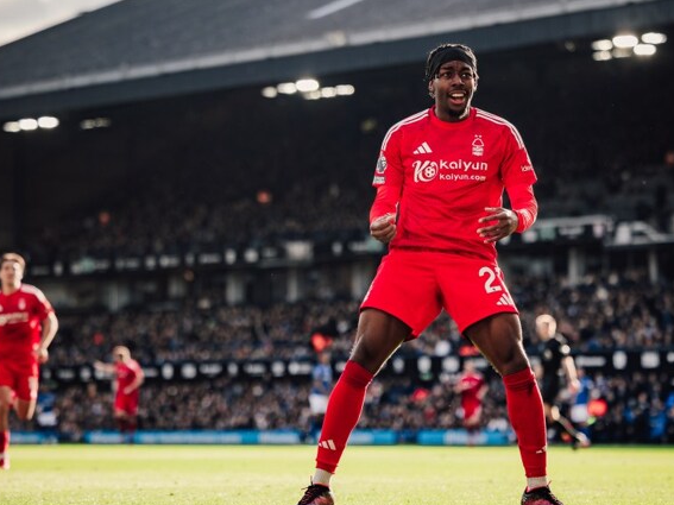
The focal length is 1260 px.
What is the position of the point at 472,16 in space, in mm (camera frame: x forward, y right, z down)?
(33540, 3611, -6303)

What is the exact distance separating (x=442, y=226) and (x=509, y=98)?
3831cm

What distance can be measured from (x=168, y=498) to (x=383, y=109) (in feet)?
129

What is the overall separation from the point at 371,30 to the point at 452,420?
1130 cm

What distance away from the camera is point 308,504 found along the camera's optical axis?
7.29 meters

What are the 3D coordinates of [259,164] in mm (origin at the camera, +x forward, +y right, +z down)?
(50553, -3098, -3527)

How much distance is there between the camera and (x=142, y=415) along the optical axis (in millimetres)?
41239

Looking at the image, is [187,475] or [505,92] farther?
[505,92]

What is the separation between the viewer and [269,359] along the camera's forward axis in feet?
127

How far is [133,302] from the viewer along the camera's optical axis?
51.6m

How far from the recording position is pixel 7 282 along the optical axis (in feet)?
48.4

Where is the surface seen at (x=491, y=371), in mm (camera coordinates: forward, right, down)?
(34320, 4225, 3250)

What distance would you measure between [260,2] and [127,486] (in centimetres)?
3711

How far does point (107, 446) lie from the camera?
1203 inches

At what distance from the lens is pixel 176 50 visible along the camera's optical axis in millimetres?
41643

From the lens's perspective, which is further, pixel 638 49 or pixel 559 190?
pixel 559 190

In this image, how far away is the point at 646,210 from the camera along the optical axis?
37.7 meters

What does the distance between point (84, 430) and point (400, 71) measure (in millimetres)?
15804

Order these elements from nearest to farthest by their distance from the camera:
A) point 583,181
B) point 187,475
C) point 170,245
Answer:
point 187,475 → point 583,181 → point 170,245

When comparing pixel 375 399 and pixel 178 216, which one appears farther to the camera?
pixel 178 216

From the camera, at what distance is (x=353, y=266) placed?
45.1 meters

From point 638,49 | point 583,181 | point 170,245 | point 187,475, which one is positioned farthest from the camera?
point 170,245

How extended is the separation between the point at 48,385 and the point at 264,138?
1349cm
